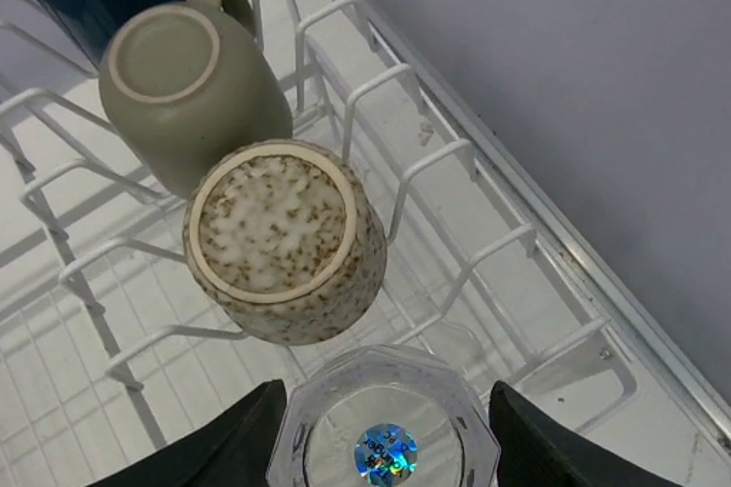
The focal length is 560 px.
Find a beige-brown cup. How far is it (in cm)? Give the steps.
Location: (284, 236)
Opposite edges: (214, 167), (362, 315)
Apparent span = √((362 - 214)² + (315 - 167)²) = 209 px
Physical span ≈ 7.3 cm
Distance from the camera = focal length × physical span / apparent span = 560 × 7.3 / 209 = 19.6 cm
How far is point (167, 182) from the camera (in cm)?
22.0
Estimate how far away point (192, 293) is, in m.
0.47
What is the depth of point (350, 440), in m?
0.14
